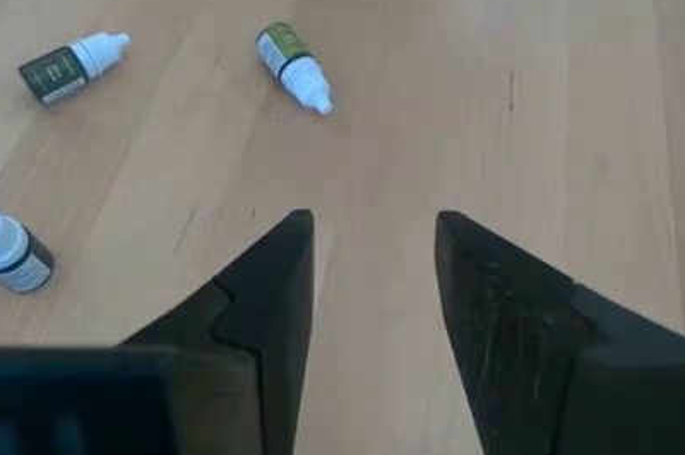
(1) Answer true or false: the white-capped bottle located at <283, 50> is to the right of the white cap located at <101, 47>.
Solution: True.
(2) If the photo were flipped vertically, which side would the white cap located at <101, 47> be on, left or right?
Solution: Left.
